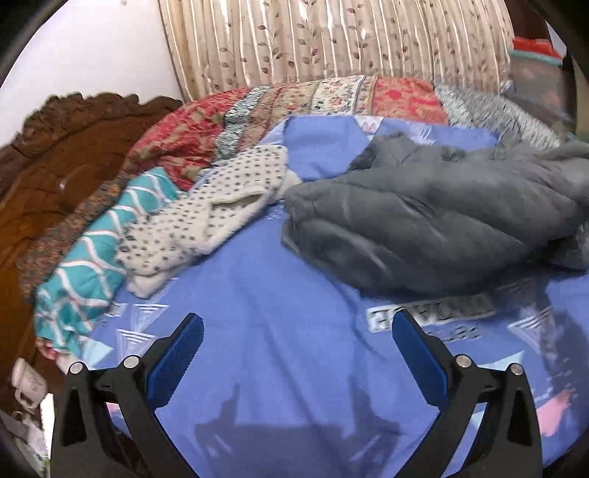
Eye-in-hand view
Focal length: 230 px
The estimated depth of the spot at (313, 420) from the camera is 155 mm.
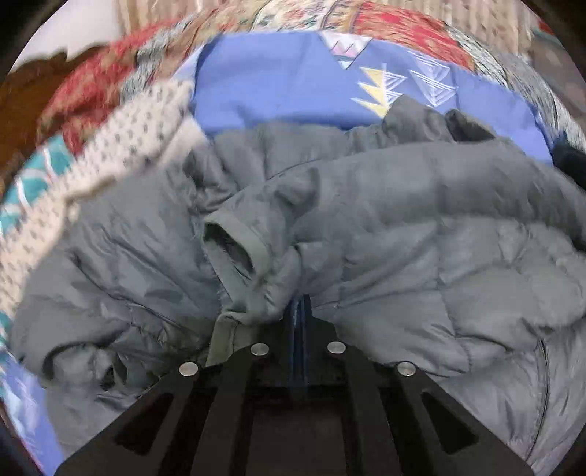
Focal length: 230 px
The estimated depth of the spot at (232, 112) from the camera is 245 mm.
